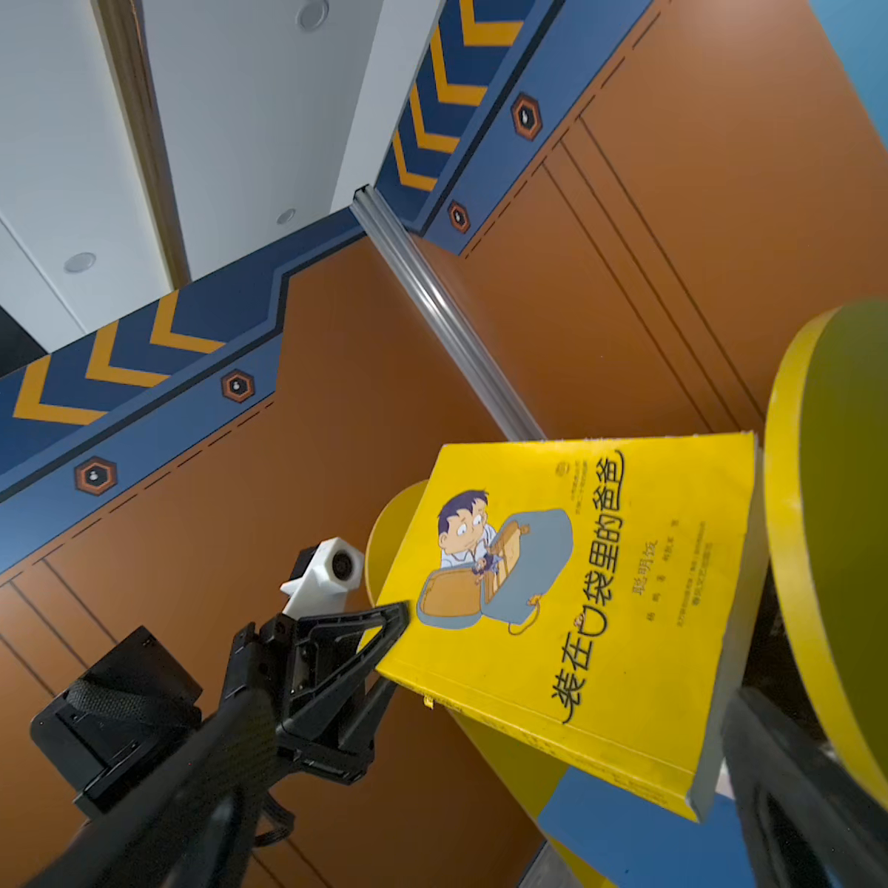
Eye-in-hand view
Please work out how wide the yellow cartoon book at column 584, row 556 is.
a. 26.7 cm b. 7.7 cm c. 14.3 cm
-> c. 14.3 cm
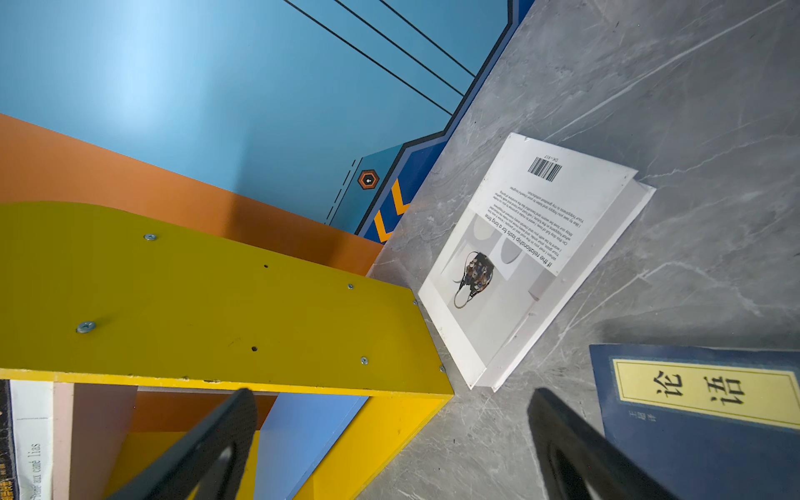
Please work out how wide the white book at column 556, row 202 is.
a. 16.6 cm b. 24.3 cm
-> a. 16.6 cm
